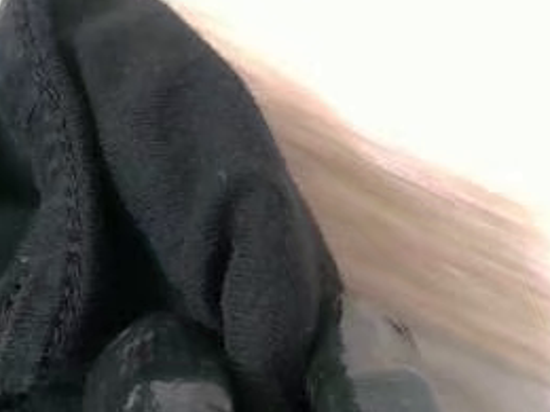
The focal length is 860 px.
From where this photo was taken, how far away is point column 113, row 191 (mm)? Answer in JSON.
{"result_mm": 88}
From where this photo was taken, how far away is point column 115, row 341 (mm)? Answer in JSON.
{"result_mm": 84}
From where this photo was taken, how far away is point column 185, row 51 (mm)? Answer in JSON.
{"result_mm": 93}
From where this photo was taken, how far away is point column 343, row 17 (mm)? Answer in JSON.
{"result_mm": 116}
